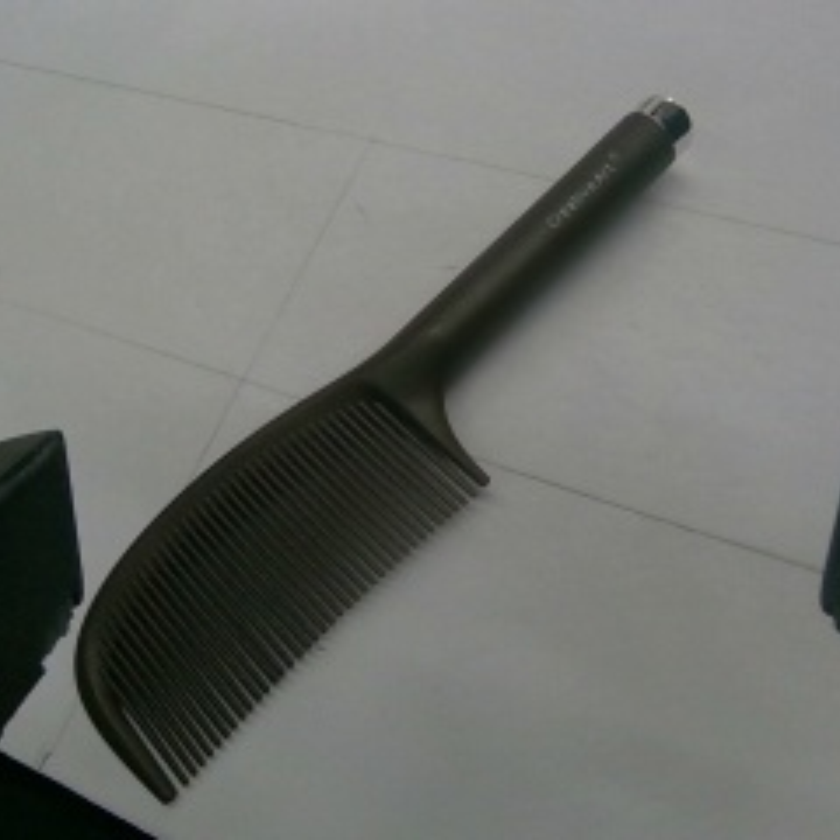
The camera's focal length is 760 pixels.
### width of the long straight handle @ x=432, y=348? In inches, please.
0.6 in

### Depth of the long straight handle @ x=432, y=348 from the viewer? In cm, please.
19.7 cm

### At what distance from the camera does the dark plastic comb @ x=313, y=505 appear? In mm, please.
190 mm

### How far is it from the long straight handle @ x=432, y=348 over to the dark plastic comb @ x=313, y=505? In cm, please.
5.1 cm

